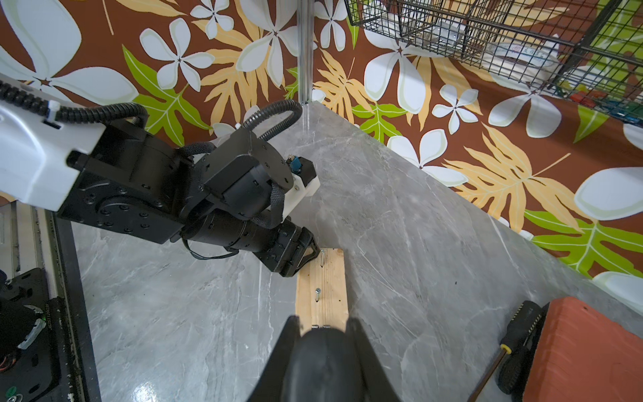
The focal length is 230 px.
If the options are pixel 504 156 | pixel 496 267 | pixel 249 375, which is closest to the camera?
pixel 249 375

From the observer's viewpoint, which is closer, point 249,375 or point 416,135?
point 249,375

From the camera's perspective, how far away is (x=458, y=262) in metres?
0.434

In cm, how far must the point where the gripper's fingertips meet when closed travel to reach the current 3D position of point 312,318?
25.0

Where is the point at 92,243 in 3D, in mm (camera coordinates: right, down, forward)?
(-428, 75, 422)

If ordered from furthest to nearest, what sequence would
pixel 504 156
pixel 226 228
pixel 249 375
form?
pixel 504 156, pixel 249 375, pixel 226 228

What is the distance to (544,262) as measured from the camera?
0.443 meters

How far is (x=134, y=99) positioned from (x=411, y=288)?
68.9 cm

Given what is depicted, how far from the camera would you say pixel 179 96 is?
0.564 metres

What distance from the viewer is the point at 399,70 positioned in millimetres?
547

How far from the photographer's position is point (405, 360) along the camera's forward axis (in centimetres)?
33.1

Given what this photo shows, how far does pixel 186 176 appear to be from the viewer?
228mm

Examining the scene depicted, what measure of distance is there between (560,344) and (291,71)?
0.845 m

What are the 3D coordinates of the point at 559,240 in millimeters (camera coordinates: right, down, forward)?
(487, 75, 458)

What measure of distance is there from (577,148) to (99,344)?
0.806 meters

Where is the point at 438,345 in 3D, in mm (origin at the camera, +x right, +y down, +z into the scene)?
(182, 207, 345)

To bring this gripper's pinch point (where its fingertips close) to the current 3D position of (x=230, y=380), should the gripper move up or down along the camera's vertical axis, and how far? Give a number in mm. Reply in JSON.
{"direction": "down", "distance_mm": 177}

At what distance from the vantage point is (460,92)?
0.471 meters

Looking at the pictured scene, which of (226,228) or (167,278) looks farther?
(167,278)

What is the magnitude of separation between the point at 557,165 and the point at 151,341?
2.390ft

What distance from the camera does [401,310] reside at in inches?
14.74

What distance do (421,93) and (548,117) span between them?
0.773ft

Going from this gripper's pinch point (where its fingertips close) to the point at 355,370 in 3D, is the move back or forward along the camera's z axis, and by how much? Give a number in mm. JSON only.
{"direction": "back", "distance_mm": 34}

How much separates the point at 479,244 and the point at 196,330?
0.539 metres

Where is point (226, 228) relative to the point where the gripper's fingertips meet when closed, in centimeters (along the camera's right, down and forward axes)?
(-10.2, -2.2, 14.9)

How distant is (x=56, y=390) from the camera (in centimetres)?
29.1

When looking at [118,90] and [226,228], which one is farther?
[118,90]
